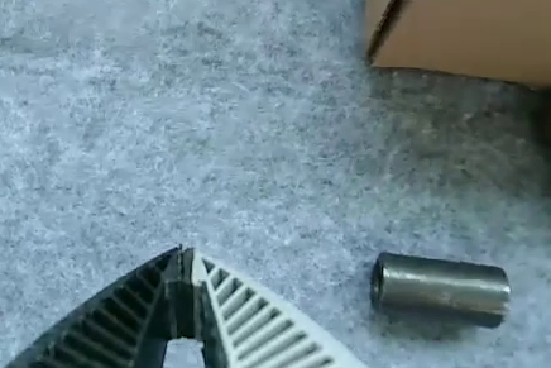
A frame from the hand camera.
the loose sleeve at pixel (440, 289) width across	1.6 cm
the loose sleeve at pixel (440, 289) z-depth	15.5 cm
